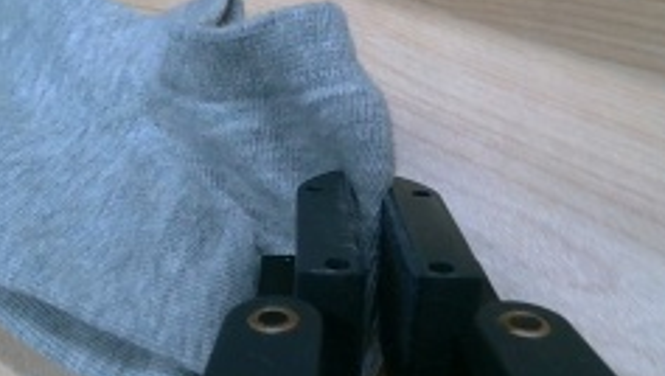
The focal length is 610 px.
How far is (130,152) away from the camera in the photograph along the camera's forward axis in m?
0.118

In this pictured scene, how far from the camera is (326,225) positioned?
0.086 metres

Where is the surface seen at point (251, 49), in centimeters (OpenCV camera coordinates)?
(-1.4, -2.3, 10.2)

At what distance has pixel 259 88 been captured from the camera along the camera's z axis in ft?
0.345

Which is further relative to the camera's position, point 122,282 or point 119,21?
point 119,21

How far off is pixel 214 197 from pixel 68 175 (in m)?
0.030

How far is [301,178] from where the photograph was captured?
0.103 m

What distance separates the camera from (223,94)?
11.1cm

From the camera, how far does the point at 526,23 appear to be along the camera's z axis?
139mm

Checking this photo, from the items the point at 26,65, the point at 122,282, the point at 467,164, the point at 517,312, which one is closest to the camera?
the point at 517,312

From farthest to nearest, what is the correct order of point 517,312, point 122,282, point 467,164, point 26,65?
1. point 26,65
2. point 467,164
3. point 122,282
4. point 517,312

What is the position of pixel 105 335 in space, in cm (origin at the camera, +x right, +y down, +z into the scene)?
(-3.6, 2.3, 9.5)

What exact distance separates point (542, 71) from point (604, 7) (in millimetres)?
23

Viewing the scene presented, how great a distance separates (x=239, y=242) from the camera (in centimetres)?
10.0

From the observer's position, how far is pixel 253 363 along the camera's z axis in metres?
0.062

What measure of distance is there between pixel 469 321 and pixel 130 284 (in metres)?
0.054

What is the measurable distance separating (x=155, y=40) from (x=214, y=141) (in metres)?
0.042

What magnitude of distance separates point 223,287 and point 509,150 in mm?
64

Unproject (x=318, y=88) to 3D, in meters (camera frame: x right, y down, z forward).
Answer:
(-0.002, -0.016, 0.099)

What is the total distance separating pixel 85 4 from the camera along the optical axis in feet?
0.495

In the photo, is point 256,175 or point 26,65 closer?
point 256,175

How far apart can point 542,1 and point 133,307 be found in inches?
4.37

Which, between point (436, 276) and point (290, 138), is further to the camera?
point (290, 138)
